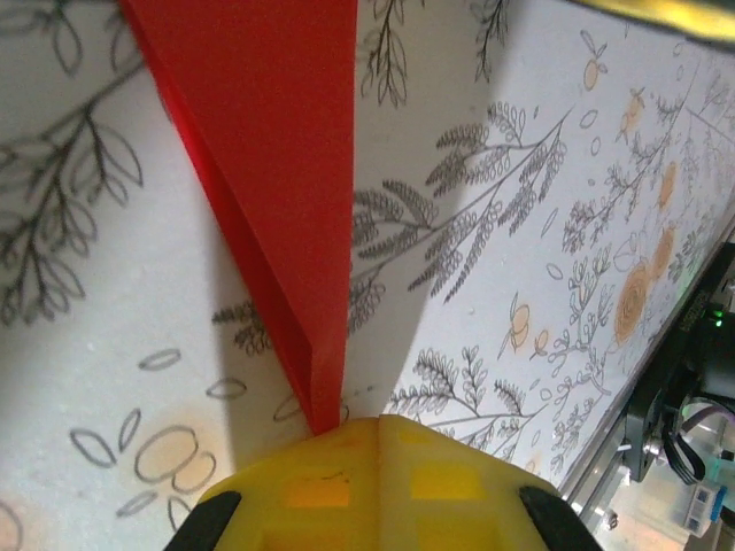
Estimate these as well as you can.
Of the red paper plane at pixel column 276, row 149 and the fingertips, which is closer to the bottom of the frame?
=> the fingertips
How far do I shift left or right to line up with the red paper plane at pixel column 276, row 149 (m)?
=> 0.015 m left
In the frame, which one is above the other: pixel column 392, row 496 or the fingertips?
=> the fingertips
